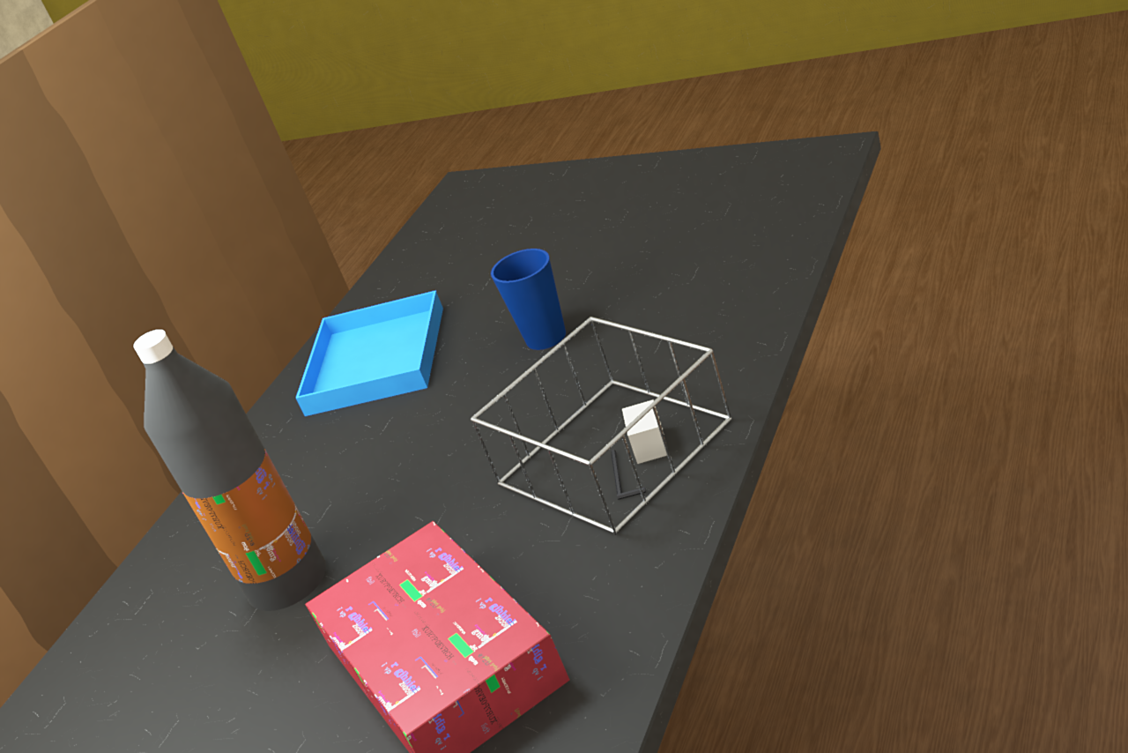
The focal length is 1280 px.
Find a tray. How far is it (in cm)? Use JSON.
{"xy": [371, 354], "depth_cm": 166.6}
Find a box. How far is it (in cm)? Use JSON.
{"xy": [438, 644], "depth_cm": 110.8}
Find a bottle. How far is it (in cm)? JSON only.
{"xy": [227, 478], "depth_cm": 121.5}
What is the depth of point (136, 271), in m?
1.886
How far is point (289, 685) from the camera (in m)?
1.210
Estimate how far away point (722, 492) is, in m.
1.252
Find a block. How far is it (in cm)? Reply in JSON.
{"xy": [644, 434], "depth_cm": 130.7}
